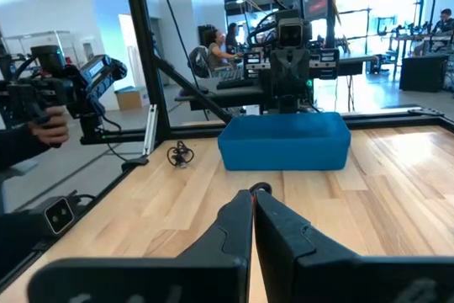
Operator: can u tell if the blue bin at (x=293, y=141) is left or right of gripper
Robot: right
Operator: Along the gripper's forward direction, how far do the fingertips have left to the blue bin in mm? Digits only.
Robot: 368
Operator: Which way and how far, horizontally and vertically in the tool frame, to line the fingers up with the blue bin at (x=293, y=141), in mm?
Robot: right: 101, then down: 96
